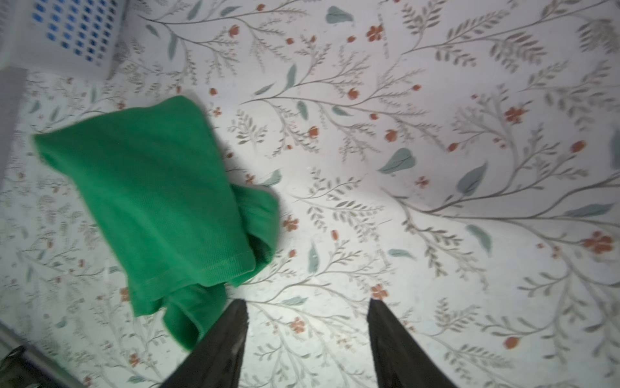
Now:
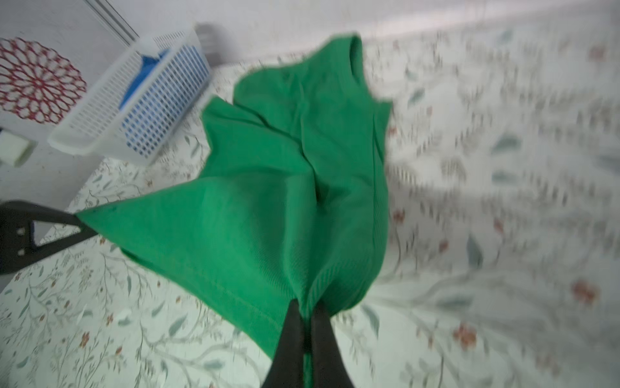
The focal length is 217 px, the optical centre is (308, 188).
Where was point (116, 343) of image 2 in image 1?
hidden
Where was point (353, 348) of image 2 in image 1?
[461, 269]
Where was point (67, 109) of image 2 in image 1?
out of view
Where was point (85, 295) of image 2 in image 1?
[100, 251]
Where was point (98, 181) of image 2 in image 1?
[38, 110]
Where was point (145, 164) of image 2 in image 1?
[101, 77]
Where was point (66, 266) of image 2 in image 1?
[56, 224]
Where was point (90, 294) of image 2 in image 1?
[107, 250]
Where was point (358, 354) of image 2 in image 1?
[468, 275]
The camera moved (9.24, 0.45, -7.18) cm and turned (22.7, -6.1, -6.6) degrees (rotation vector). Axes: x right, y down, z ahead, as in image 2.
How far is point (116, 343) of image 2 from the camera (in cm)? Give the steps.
Same point in image 1: hidden, so can't triangulate
Depth by eye ≈ 29.5 cm
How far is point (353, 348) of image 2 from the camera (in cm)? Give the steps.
Same point in image 1: (461, 269)
Lens distortion: small, but non-square pixels can throw off triangulation
Depth by eye ≈ 19.8 cm
